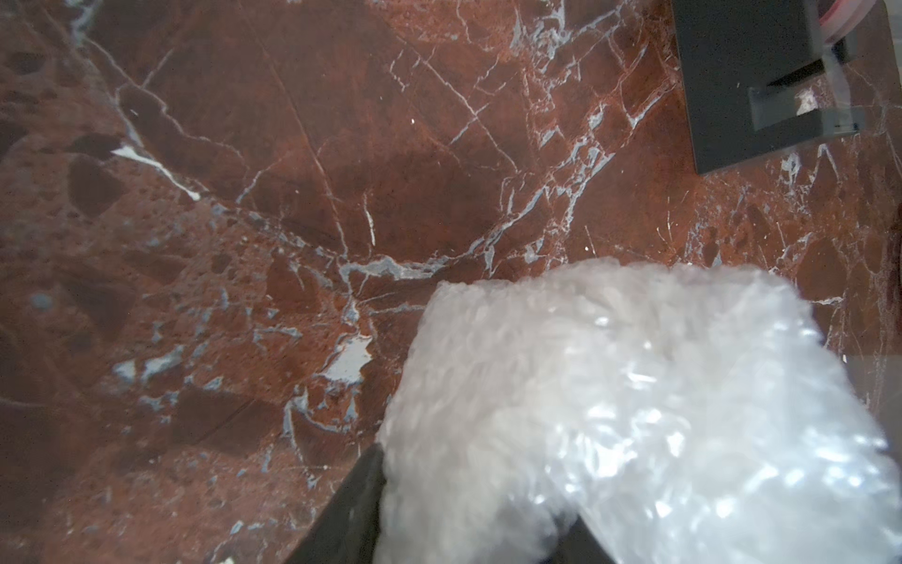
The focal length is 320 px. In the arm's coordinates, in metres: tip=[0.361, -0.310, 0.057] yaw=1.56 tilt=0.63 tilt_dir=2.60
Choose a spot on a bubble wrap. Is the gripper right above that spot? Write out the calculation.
Bubble wrap: pixel (731, 429)
Where the gripper would land: (413, 411)
Gap right in the picture: about 0.039 m
Gap up in the picture: about 0.021 m (as if seen from straight overhead; perspective puts the point's pixel below the landing spot)
Picture right, in the arm's axes = (cos(yaw), sin(yaw)) = (cos(1.56), sin(1.56)) = (0.011, 1.000)
Picture up, in the arm's axes = (-sin(yaw), cos(yaw)) = (-1.000, 0.011)
Move = gap right * picture right + gap up * picture up = 0.039 * (0.011, 1.000) + 0.021 * (-1.000, 0.011) = (-0.021, 0.039) m
Target = tip + move = (0.361, -0.310) + (-0.021, 0.039) = (0.340, -0.271) m
Distance to move = sqrt((-0.021)^2 + 0.039^2) = 0.044 m
Lined up (within 0.02 m)? 0.044 >= 0.02, so no
